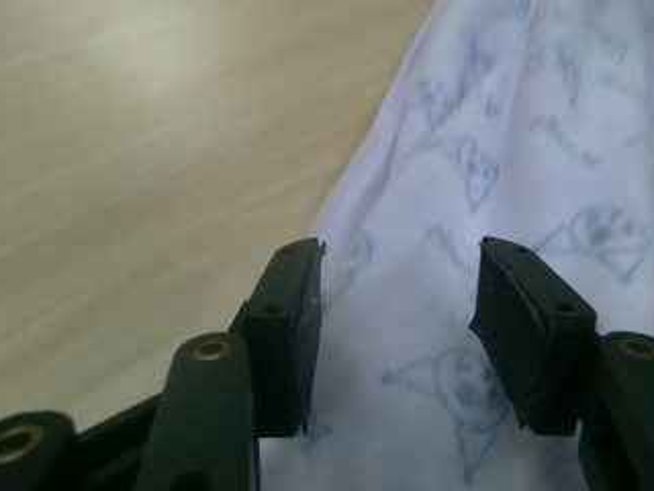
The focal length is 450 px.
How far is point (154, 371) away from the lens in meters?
0.131

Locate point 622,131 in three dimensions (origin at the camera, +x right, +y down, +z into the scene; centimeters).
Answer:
(13.1, -5.0, 18.7)

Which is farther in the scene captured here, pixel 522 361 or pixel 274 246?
pixel 274 246

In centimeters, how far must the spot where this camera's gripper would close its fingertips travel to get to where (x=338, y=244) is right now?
3.8

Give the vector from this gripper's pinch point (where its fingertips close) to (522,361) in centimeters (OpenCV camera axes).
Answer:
(1.7, 1.3, -3.6)

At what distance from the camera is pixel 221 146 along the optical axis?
17.4 centimetres

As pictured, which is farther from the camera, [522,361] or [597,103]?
[597,103]

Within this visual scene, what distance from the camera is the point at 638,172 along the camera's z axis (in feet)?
0.580

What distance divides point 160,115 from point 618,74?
212 mm

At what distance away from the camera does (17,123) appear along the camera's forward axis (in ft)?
0.552

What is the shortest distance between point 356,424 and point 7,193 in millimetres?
136

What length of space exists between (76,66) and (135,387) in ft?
0.442

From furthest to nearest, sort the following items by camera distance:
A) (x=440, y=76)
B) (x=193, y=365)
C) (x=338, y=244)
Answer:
(x=440, y=76), (x=338, y=244), (x=193, y=365)

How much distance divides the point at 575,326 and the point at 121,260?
0.131 m

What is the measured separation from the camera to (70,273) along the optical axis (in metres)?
0.142

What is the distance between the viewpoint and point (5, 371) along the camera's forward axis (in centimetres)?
12.6

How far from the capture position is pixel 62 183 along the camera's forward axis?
0.158 metres

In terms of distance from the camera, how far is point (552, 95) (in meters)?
0.189

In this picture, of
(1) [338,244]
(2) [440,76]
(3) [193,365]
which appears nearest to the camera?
(3) [193,365]

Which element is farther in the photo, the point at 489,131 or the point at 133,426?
the point at 489,131

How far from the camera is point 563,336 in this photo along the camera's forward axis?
0.068 metres

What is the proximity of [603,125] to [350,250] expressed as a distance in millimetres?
134

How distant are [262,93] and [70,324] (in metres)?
0.115

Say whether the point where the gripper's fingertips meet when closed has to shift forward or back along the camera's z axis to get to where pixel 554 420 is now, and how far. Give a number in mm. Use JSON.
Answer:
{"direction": "back", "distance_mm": 40}

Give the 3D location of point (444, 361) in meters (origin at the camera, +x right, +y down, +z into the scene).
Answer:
(0.033, 0.032, 0.121)

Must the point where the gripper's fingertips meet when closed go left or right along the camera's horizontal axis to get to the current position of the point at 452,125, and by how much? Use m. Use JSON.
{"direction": "right", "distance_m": 0.033}

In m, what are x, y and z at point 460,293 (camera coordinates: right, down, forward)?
(0.043, 0.015, 0.138)
